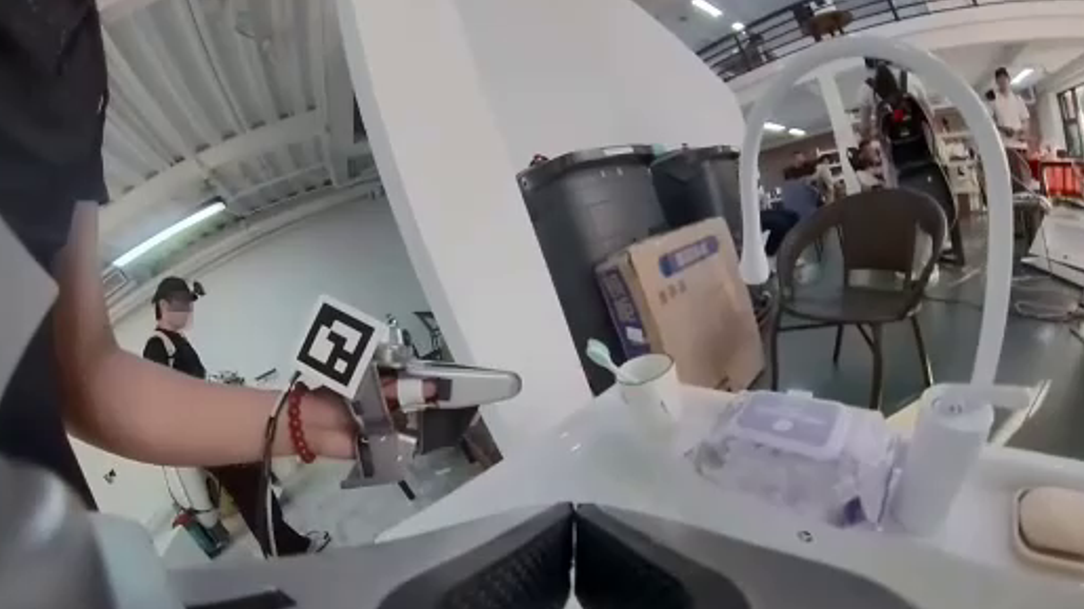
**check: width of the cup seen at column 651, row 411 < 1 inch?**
No.

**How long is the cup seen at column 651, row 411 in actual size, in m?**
0.107 metres.

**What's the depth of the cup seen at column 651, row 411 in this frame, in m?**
0.381 metres.

